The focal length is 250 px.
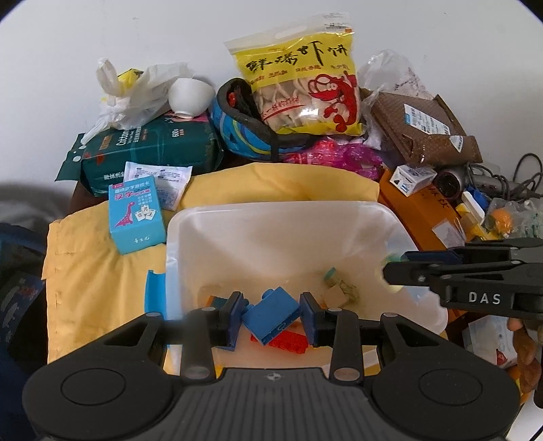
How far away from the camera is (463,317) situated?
13.90 inches

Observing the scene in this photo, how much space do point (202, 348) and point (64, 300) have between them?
0.32 m

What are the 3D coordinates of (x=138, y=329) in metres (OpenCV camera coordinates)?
(-0.050, 0.033, 0.082)

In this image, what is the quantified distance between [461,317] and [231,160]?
0.56 metres

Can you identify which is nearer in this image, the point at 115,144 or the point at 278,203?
the point at 278,203

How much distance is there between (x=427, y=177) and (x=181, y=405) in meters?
0.51

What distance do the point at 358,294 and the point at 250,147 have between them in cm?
32.8

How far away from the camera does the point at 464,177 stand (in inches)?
16.54

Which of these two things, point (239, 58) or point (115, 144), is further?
point (239, 58)

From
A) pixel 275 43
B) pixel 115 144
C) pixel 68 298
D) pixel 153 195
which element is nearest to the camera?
pixel 68 298

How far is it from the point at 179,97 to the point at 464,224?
0.60 meters

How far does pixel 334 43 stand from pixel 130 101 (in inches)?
16.59

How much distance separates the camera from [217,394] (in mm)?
52

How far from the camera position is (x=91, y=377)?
48mm

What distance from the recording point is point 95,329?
0.837ft

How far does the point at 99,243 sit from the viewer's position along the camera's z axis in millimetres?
321

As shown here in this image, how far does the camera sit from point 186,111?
0.43 meters

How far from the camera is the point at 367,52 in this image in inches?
17.06

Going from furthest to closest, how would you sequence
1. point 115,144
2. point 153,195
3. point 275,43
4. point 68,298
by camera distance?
point 275,43
point 115,144
point 153,195
point 68,298

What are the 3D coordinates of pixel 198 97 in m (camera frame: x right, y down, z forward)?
(-0.141, -0.278, 0.415)

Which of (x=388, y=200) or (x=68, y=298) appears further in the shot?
(x=388, y=200)

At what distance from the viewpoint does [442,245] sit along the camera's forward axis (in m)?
0.35

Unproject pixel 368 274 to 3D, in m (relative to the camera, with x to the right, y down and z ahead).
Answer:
(0.141, 0.048, 0.345)
